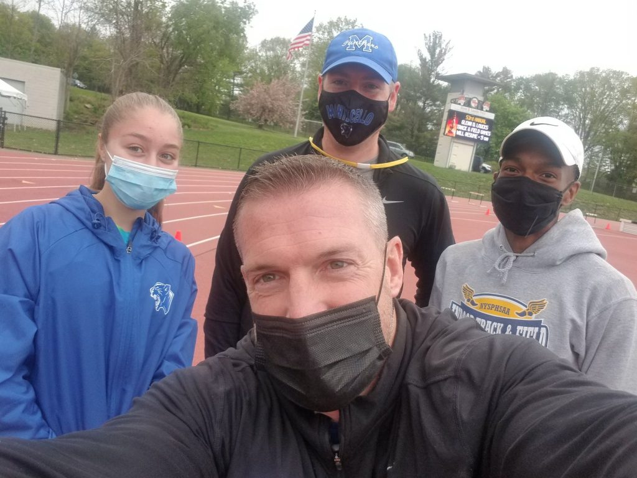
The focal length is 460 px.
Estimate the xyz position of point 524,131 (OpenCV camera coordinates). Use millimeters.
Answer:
(983, -512, 2213)

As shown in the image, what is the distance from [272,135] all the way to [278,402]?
136ft

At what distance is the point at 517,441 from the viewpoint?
1146 millimetres

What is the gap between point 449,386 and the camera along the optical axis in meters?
1.30

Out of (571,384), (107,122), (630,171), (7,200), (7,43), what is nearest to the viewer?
(571,384)

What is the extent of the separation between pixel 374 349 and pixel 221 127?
4057 centimetres

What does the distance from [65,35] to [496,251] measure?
33.6m

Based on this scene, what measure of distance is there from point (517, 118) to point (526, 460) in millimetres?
62485

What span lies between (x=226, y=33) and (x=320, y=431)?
4590 centimetres

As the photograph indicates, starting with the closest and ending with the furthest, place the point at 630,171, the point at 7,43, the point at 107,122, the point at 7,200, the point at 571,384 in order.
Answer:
the point at 571,384, the point at 107,122, the point at 7,200, the point at 7,43, the point at 630,171

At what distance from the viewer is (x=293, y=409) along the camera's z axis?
1395 mm

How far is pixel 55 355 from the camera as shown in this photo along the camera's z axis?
192 centimetres

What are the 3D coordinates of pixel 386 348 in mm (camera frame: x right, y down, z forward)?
(206, 332, 1403)

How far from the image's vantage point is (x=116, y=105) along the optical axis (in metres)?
2.48

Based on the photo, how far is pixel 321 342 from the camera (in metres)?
1.34

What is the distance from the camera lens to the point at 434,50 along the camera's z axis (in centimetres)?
5072

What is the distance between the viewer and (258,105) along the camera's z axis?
4638 centimetres

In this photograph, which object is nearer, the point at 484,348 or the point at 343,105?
the point at 484,348

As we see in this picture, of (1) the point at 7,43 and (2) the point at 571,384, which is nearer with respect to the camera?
(2) the point at 571,384

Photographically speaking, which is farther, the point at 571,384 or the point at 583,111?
the point at 583,111

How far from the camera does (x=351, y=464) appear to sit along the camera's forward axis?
1.32 m

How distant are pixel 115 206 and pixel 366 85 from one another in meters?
1.40

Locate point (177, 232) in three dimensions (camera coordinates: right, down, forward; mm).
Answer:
(-2754, -128, 9070)
